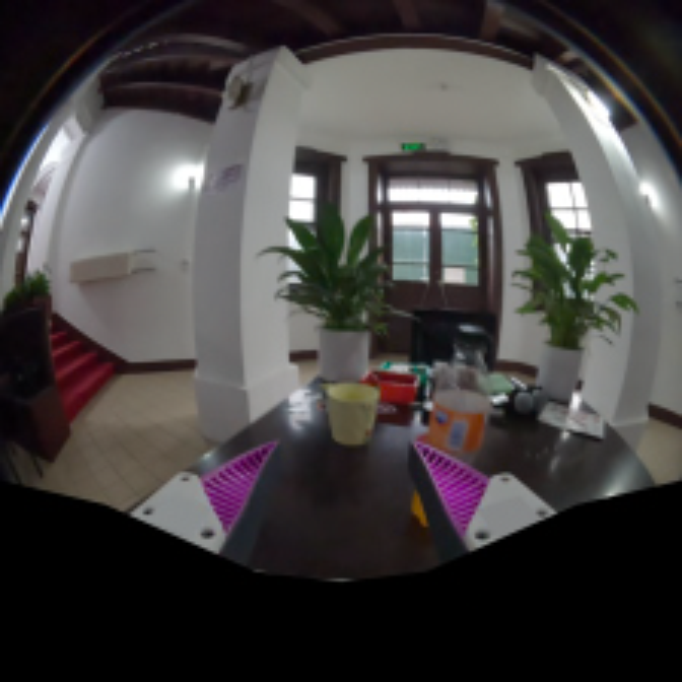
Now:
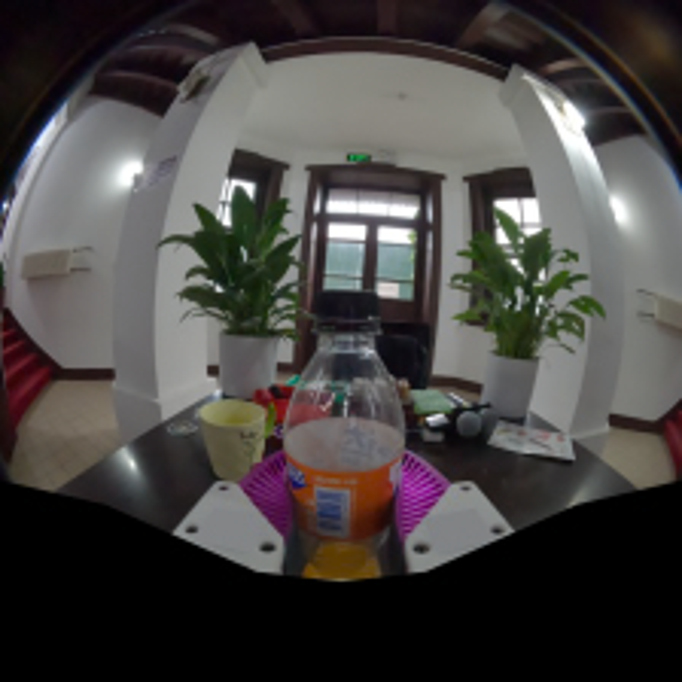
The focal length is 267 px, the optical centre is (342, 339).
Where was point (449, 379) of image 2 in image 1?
[513, 363]
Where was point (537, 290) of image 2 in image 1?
[583, 285]
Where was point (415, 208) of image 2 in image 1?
[473, 193]
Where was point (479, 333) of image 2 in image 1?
[541, 318]
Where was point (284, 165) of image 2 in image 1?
[341, 158]
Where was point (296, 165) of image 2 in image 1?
[354, 157]
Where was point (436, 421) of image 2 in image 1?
[499, 400]
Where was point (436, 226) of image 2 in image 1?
[495, 211]
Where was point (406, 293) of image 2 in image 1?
[472, 278]
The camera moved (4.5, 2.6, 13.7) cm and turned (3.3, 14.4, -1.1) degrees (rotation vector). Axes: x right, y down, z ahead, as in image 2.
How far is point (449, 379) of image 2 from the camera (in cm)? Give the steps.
In image 1: (513, 363)
Lens distortion: too large to triangulate
Estimated depth ~ 354.9 cm
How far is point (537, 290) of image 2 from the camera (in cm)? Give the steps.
In image 1: (583, 285)
Lens distortion: too large to triangulate
Estimated depth ~ 54.5 cm
